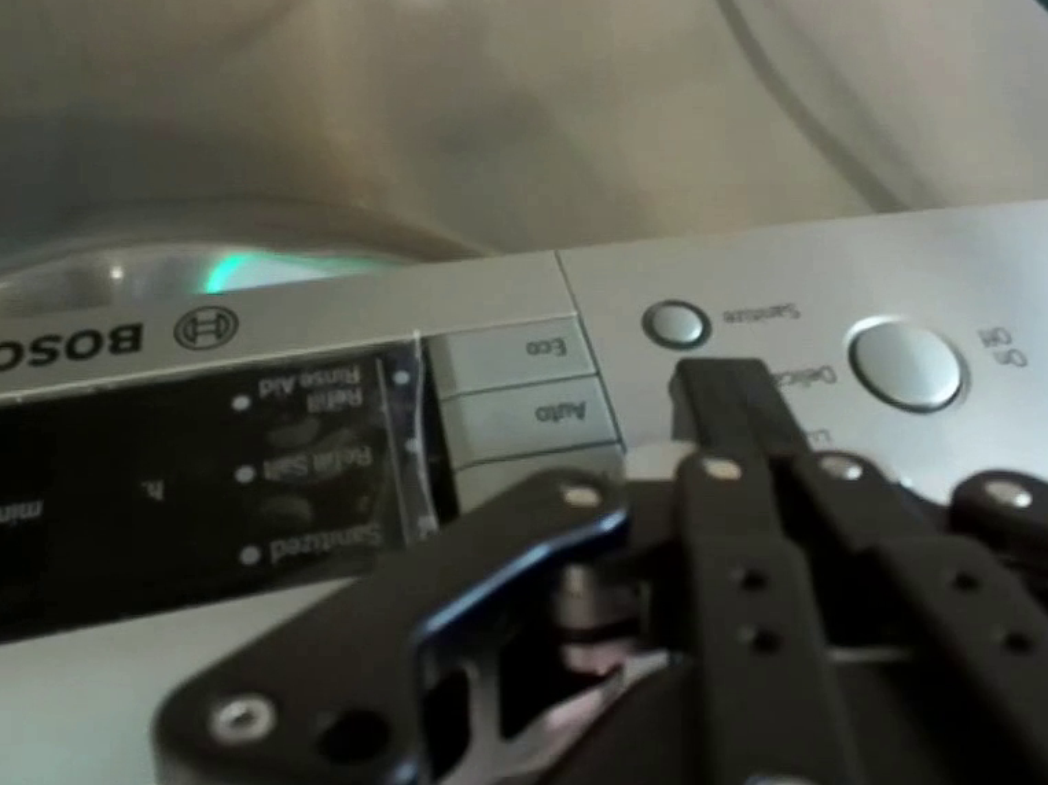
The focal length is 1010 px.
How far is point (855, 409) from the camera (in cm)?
18.0
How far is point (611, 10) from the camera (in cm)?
34.5
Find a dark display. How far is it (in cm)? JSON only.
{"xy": [47, 519], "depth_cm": 16.2}
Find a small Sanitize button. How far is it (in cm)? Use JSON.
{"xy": [675, 324], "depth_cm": 19.1}
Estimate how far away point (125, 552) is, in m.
0.16
